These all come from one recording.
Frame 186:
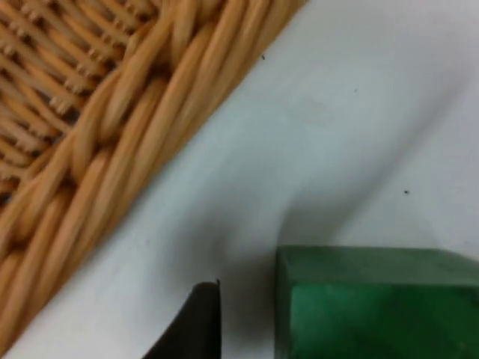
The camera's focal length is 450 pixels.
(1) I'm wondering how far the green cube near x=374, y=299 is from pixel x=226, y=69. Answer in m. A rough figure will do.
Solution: The Euclidean distance from pixel x=226, y=69 to the green cube near x=374, y=299 measures 0.05 meters.
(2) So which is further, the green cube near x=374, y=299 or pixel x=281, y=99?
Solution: Measured from the camera, the farther of the green cube near x=374, y=299 and pixel x=281, y=99 is pixel x=281, y=99.
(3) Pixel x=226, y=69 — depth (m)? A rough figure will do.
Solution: As far as I can tell, pixel x=226, y=69 is 0.07 meters from the camera.
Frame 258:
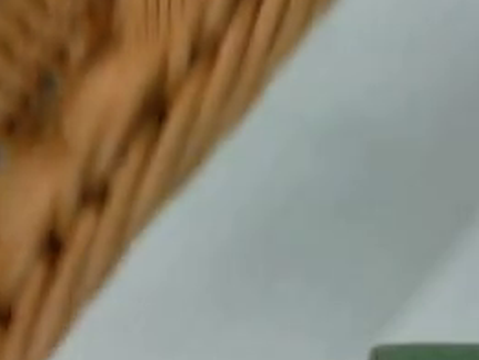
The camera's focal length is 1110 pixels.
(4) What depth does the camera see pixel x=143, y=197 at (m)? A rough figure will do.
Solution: The z-distance from the camera to pixel x=143, y=197 is 0.15 meters.
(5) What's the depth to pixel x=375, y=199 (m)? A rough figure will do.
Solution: From the lens, pixel x=375, y=199 is about 0.22 meters away.
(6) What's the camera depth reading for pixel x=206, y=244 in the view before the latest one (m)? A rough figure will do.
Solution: The photo places pixel x=206, y=244 in the view before the latest one at a depth of 0.14 meters.
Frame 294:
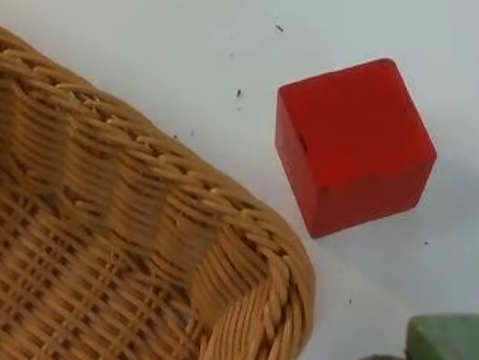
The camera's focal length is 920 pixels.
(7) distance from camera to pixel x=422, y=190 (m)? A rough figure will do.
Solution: Pixel x=422, y=190 sits 0.38 meters from the camera.
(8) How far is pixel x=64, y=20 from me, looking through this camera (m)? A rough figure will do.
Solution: The photo places pixel x=64, y=20 at a depth of 0.44 meters.
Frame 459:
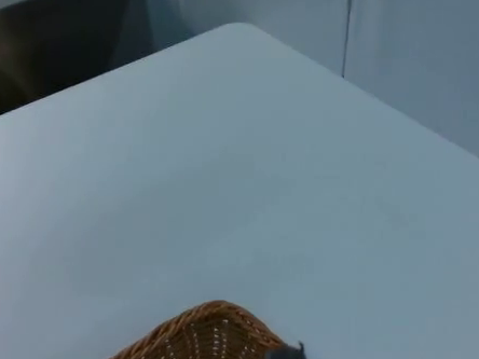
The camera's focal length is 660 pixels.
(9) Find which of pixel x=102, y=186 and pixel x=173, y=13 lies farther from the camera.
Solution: Of the pair pixel x=102, y=186 and pixel x=173, y=13, the one farther out is pixel x=173, y=13.
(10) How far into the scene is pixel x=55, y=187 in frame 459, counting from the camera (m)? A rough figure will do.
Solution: From where the picture was taken, pixel x=55, y=187 in frame 459 is about 0.73 meters away.
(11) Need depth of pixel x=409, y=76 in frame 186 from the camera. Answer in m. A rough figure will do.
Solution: The distance between the lens and pixel x=409, y=76 in frame 186 is 0.14 meters.
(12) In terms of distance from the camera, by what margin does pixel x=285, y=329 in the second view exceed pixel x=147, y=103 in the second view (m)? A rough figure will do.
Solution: Seen from the camera, pixel x=285, y=329 in the second view lies further off than pixel x=147, y=103 in the second view by about 0.07 meters.
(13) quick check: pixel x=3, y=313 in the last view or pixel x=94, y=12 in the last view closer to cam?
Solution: Out of pixel x=3, y=313 in the last view and pixel x=94, y=12 in the last view, closest to the camera is pixel x=3, y=313 in the last view.
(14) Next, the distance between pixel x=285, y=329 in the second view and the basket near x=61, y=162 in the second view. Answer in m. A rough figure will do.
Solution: Straight-line distance, pixel x=285, y=329 in the second view to the basket near x=61, y=162 in the second view: 0.08 meters.
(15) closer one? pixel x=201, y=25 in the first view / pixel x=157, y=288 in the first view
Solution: Measured from the camera, the closer of pixel x=201, y=25 in the first view and pixel x=157, y=288 in the first view is pixel x=201, y=25 in the first view.
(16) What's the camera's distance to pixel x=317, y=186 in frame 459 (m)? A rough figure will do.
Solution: Measured from the camera, pixel x=317, y=186 in frame 459 is 0.72 meters away.
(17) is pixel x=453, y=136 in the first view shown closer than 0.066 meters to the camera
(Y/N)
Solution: N
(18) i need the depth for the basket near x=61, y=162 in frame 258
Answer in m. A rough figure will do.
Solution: As far as I can tell, the basket near x=61, y=162 in frame 258 is 0.16 meters from the camera.
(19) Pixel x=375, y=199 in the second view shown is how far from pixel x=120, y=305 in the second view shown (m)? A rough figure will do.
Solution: The straight-line distance between pixel x=120, y=305 in the second view shown and pixel x=375, y=199 in the second view shown is 0.05 meters.
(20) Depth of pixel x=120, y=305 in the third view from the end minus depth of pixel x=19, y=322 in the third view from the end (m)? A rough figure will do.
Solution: The additional distance from the camera to pixel x=120, y=305 in the third view from the end, beyond pixel x=19, y=322 in the third view from the end, is 0.07 meters.
